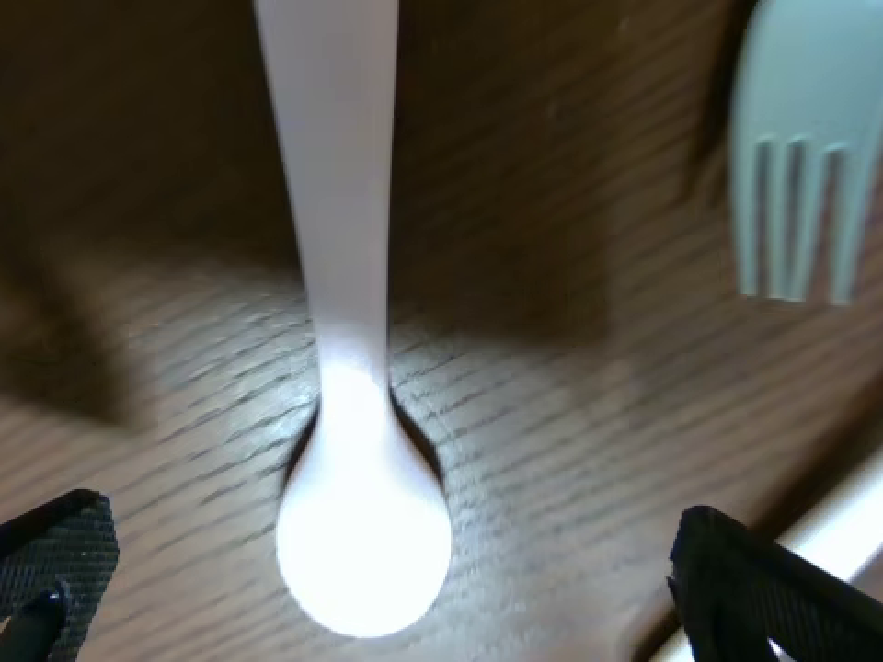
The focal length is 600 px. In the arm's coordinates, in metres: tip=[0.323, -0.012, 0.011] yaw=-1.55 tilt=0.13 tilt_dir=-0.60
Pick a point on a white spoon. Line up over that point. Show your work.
White spoon: at (363, 530)
Going straight down, the gripper lands at: (379, 477)
Offset right in the image ≈ -0.003 m
Offset up in the image ≈ -0.012 m
Image right, in the arm's axes = (cos(yaw), sin(yaw)) = (cos(-1.55), sin(-1.55)) = (0.021, -1.000)
Image up, in the arm's axes = (-sin(yaw), cos(yaw)) = (1.000, 0.021)
Move = offset right * image right + offset up * image up = -0.003 * (0.021, -1.000) + (-0.012) * (1.000, 0.021) = (-0.012, 0.003) m
Goal = tip + move = (0.323, -0.012) + (-0.012, 0.003) = (0.311, -0.009) m
Length of the move = sqrt((-0.012)^2 + 0.003^2) = 0.012 m
Already lined up (within 0.02 m)? 0.012 < 0.02, so yes
